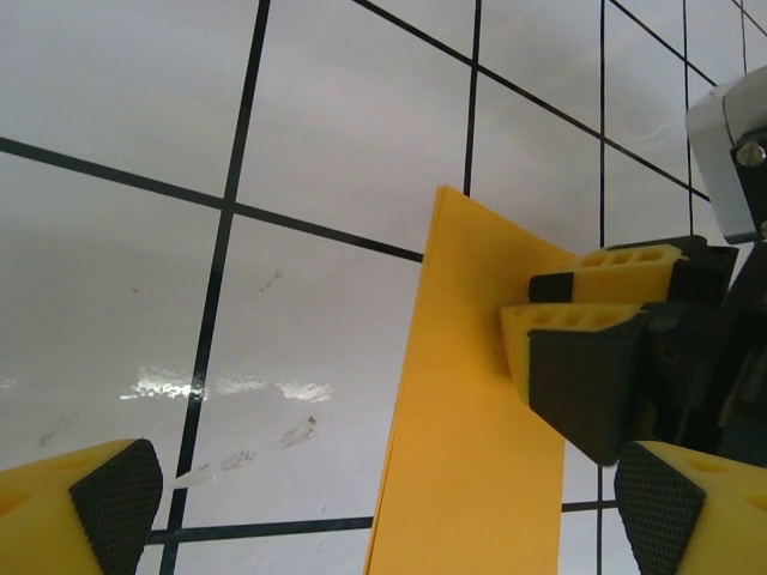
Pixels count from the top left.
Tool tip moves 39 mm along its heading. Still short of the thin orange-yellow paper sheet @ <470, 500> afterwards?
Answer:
yes
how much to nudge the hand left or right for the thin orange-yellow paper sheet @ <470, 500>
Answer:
Roughly 34 mm right for the thin orange-yellow paper sheet @ <470, 500>.
